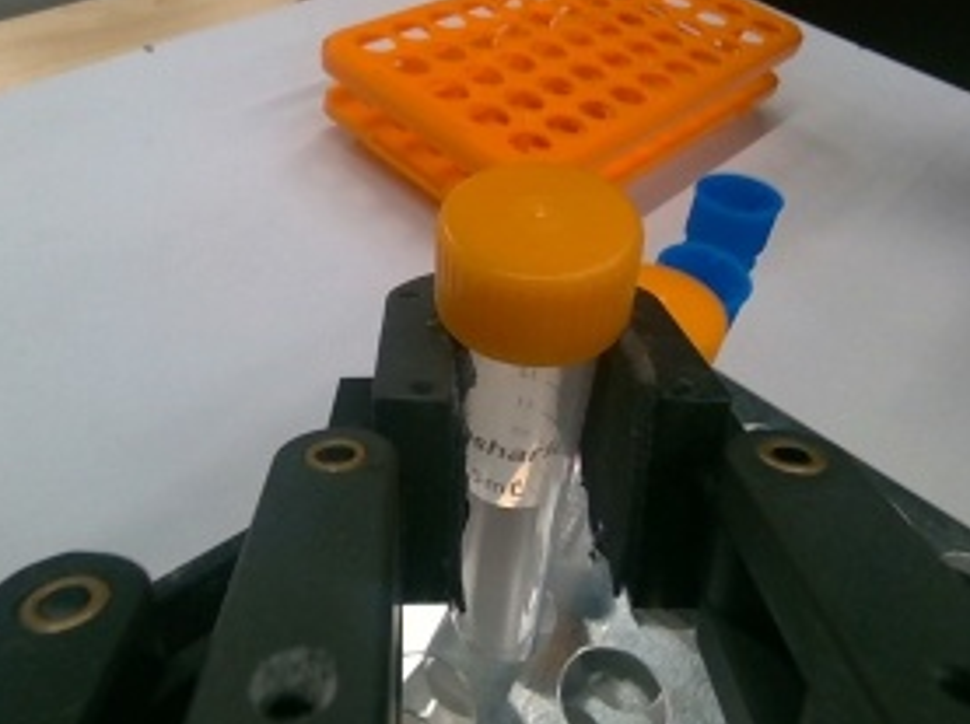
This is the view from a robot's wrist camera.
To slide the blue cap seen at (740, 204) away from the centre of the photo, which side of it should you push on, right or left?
Left
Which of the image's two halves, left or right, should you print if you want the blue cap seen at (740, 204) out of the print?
Left
